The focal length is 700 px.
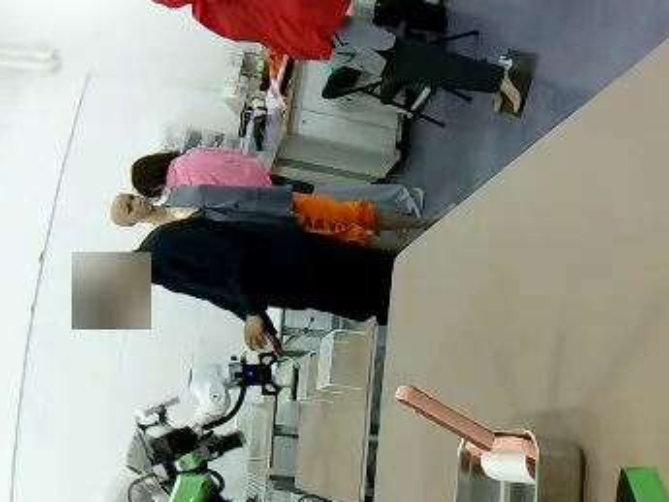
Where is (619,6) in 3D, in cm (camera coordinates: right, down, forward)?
(93.9, -85.0, 216.3)

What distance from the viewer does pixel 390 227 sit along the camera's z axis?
343.1 centimetres

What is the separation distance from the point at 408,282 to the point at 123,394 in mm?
3641

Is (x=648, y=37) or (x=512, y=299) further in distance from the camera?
(x=648, y=37)

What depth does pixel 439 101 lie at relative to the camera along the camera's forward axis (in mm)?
3923

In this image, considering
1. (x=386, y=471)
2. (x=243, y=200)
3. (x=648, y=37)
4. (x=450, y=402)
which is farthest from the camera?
(x=243, y=200)

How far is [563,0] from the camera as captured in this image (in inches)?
102.19

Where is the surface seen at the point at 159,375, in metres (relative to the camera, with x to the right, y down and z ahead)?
(-1.160, 0.794, 4.503)

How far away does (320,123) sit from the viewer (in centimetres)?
414.6

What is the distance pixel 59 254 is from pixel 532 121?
126.21 inches

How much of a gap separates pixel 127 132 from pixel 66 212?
694 mm

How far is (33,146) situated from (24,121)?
204mm

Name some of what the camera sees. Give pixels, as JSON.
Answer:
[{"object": "pan", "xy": [514, 499]}]

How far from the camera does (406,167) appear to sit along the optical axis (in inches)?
170.20

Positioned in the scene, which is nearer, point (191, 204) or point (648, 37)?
point (648, 37)

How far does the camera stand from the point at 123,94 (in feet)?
15.788

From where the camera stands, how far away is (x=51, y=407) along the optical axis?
426.2cm

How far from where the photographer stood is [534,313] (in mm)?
747
